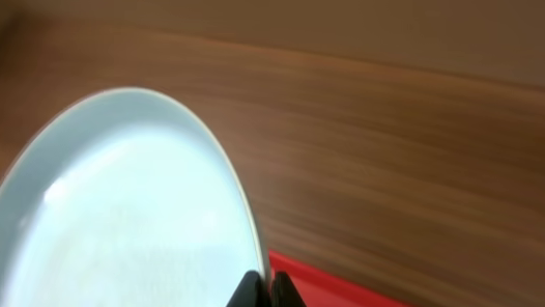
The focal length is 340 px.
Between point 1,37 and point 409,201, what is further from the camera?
point 1,37

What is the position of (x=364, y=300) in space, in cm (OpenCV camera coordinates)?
(8.5, 13.6, 30.8)

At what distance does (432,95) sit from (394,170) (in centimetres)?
10.4

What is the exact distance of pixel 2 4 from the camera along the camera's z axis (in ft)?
2.267

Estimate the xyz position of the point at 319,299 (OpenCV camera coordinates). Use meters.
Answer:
(0.046, 0.141, 0.322)

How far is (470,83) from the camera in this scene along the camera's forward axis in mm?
387

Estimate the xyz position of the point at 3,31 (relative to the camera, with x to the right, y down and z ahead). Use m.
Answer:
(-0.569, -0.257, 0.700)

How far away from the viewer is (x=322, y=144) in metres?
0.399

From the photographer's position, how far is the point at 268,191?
39.0 cm

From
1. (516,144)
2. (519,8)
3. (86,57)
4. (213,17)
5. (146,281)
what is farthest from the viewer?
(86,57)

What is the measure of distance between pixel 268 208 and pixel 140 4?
1.264 ft

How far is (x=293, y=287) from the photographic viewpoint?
80 mm

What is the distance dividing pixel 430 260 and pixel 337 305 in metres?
0.098

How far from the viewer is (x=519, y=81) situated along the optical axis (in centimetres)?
36.4

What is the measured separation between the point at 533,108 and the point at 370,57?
18.2cm

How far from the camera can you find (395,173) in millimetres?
363

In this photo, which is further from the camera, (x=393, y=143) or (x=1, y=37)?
(x=1, y=37)

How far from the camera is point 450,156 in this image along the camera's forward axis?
0.357m

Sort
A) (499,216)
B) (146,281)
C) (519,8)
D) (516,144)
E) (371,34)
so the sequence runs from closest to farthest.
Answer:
(146,281), (519,8), (499,216), (516,144), (371,34)

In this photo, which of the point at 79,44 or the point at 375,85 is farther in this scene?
the point at 79,44

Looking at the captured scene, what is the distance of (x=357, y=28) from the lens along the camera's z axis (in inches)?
15.39

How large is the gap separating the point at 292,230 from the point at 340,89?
0.187 m

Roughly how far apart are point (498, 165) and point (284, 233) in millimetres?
229
